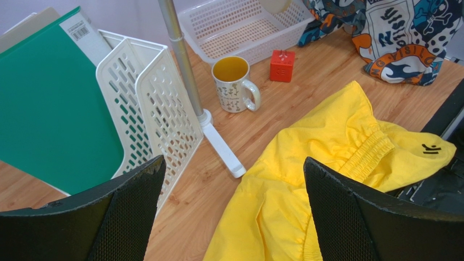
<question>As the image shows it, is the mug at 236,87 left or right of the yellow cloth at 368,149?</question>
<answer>left</answer>
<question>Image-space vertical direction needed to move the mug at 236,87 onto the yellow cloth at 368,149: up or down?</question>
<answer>down</answer>
